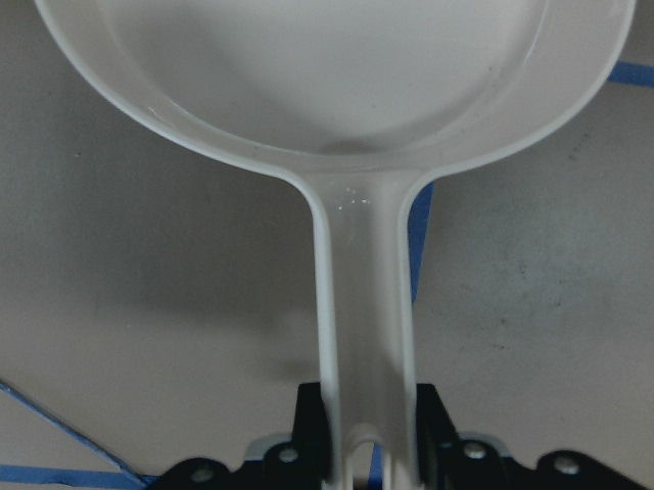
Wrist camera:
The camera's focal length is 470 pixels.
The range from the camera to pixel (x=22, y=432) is 239 mm.
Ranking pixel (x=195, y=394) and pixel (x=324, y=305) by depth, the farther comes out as pixel (x=195, y=394).
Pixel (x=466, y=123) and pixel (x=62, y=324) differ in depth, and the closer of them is pixel (x=466, y=123).
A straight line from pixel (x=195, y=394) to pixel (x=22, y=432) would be 89 mm long.
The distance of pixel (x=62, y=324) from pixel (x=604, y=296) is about 276 mm.
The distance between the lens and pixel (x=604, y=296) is 249 mm.
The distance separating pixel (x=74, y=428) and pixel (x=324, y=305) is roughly 178 mm.
